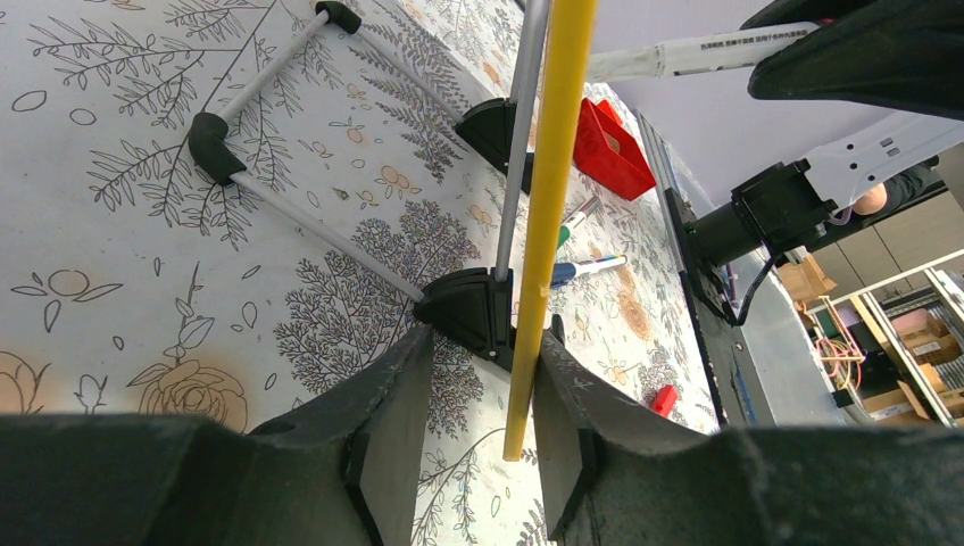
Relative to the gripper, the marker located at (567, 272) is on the right.
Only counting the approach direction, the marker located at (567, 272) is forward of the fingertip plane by 4.5 inches.
